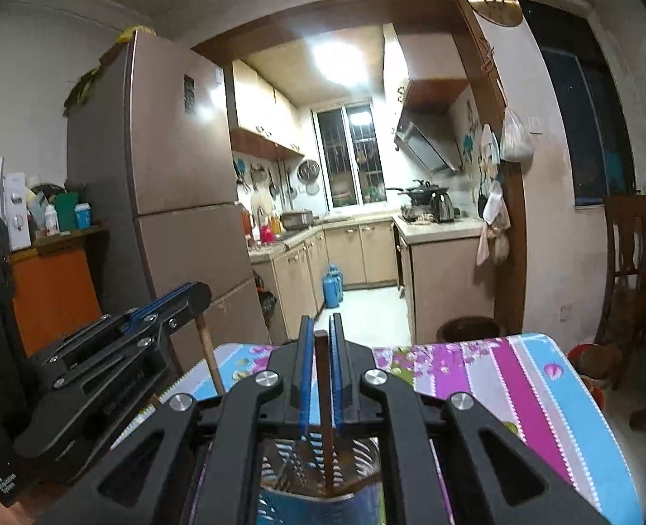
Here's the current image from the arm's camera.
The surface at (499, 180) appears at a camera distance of 45 in.
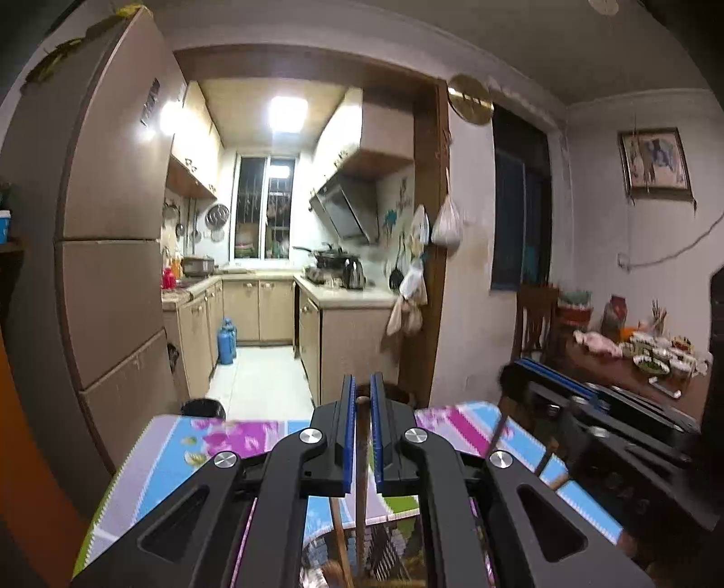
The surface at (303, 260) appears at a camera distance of 130 in.
